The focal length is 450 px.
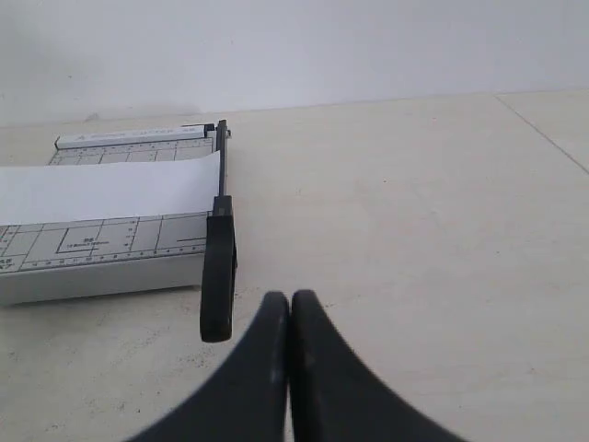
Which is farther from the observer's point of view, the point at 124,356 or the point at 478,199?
the point at 478,199

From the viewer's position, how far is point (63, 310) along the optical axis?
36.1 centimetres

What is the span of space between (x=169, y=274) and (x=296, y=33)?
382mm

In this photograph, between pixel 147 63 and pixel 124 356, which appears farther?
pixel 147 63

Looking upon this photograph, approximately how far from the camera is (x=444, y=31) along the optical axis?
61.3 cm

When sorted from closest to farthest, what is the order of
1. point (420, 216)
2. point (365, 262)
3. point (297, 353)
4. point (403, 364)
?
point (297, 353), point (403, 364), point (365, 262), point (420, 216)

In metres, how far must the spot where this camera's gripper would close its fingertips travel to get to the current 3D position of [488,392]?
0.224

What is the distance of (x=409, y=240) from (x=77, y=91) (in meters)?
0.492

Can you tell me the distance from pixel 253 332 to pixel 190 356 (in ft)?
0.818

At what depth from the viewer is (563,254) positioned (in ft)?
1.262

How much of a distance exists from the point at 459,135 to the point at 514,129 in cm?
7.2

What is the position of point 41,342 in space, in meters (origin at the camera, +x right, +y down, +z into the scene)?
(-0.185, 0.103, 0.336)

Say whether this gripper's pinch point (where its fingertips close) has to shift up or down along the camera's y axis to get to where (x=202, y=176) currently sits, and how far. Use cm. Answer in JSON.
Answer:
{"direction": "up", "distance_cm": 5.7}

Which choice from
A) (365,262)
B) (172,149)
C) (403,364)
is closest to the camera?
(403,364)

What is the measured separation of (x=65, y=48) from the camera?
0.591m

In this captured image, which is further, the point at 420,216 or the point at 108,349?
the point at 420,216

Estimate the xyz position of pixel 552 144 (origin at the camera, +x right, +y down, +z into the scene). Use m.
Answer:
(0.306, -0.068, 0.540)

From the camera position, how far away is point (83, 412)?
0.947ft

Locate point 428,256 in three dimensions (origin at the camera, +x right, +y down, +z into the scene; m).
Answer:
(0.116, 0.047, 0.391)

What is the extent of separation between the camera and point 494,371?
11.73 inches

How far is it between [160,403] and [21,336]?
0.431 ft

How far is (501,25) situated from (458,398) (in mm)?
517

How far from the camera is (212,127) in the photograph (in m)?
0.530

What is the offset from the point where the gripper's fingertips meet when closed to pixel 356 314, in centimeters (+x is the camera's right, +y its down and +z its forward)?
(4.8, 5.3, 22.2)

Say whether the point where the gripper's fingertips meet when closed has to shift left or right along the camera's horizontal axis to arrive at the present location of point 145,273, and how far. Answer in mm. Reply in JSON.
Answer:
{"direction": "left", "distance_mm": 115}

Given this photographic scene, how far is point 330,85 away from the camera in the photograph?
25.46 inches

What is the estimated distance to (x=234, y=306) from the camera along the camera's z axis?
35.5cm
